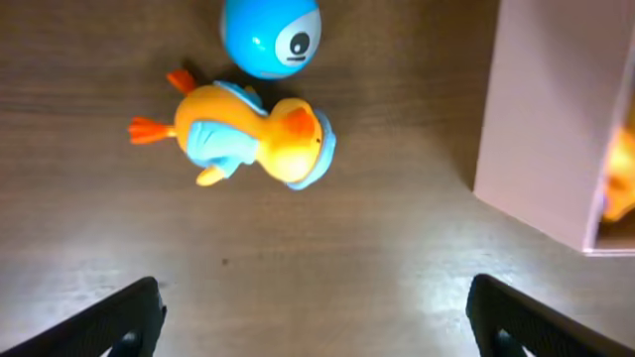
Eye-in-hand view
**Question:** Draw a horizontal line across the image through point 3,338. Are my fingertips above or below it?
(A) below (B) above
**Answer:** (B)

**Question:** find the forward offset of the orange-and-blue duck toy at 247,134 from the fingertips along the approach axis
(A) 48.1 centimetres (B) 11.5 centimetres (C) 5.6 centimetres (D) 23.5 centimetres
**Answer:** (B)

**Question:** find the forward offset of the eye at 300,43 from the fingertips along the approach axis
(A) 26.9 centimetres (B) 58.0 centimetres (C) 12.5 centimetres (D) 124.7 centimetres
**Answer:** (C)

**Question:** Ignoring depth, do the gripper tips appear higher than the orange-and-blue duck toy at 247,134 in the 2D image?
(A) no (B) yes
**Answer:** (A)

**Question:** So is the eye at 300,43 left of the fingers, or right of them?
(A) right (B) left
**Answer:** (B)

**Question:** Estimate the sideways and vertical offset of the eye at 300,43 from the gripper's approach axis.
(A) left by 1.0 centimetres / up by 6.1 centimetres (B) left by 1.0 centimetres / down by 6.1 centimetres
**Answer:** (A)

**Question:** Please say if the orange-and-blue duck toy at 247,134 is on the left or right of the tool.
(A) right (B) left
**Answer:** (B)

